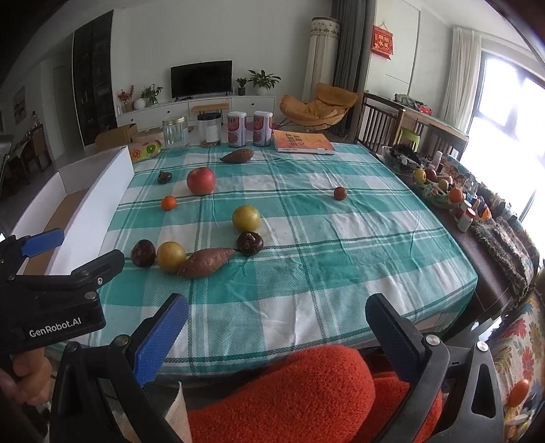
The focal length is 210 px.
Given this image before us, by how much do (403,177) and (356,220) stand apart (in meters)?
0.57

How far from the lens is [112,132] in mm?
1961

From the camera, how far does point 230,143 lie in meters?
0.67

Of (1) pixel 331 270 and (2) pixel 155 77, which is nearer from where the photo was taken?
(1) pixel 331 270

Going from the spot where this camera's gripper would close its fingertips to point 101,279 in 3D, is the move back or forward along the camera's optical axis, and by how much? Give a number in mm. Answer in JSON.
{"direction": "back", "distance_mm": 31}

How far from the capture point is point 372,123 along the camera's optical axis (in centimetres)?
200.3

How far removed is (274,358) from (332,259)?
190mm

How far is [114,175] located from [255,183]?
14.38 inches

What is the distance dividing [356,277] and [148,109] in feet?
10.56

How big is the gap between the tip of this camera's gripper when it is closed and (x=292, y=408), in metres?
0.13

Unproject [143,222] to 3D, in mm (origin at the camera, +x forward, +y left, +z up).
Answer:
(380, 278, 27)

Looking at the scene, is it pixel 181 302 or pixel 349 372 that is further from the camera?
pixel 349 372

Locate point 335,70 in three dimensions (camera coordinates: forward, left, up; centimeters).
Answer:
(209.1, -79.7, 220.5)

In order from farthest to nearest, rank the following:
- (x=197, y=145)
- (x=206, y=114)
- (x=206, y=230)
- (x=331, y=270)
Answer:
(x=197, y=145) > (x=206, y=114) > (x=206, y=230) > (x=331, y=270)

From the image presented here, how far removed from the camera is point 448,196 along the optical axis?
58.9 cm

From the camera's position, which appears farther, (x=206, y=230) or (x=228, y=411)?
(x=206, y=230)

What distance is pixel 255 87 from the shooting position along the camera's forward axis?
2.37 meters

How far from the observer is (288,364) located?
0.712 feet

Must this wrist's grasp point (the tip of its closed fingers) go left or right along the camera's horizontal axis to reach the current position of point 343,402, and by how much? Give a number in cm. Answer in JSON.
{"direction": "right", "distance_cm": 6.5}

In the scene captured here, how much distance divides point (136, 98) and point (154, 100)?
0.35 metres

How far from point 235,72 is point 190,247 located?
2968mm

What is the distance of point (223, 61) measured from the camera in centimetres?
205.6

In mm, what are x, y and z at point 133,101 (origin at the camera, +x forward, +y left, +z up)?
(2097, 2111, 1967)

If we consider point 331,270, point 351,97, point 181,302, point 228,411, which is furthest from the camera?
point 351,97

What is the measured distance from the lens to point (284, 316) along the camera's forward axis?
0.27 meters

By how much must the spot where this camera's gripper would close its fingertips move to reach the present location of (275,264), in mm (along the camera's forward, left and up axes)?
(202, 2, -12)

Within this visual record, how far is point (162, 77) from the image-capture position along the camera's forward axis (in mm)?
2007
